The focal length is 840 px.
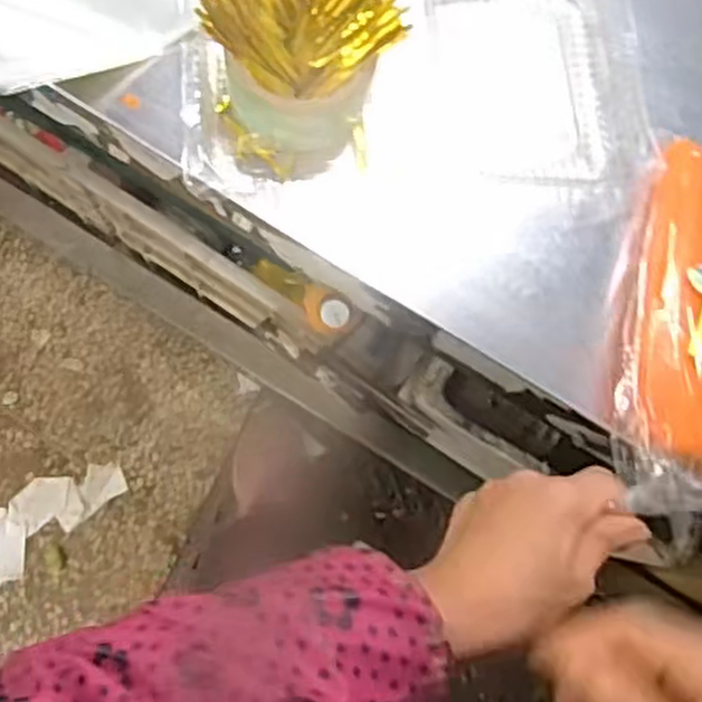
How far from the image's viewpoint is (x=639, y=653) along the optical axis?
38.5 cm

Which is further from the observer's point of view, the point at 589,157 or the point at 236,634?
the point at 589,157

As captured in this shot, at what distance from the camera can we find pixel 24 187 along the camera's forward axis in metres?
1.321

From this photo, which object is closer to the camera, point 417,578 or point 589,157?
point 417,578

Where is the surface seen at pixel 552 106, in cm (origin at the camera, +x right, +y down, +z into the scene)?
(13.8, -17.2, 58.8)

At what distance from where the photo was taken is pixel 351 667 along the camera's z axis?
1.335ft

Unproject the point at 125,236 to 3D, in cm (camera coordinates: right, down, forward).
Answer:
(-34.5, -17.6, 123.6)

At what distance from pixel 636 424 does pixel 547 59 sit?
258 mm

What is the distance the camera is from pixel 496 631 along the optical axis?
0.437 meters

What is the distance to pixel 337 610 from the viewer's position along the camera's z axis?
16.36 inches

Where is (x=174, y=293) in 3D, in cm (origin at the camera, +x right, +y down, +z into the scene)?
(-28.1, -9.4, 130.6)

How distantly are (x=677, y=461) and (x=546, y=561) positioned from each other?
9.8 cm

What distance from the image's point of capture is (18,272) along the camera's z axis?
4.451 feet

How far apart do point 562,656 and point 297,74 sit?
34.8 centimetres

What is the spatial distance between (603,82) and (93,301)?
996mm

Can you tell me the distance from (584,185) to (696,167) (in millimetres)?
68

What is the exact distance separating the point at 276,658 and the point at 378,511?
939mm

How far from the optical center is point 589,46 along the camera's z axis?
0.580m

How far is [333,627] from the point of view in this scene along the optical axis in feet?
1.354

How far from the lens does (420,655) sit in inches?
16.58
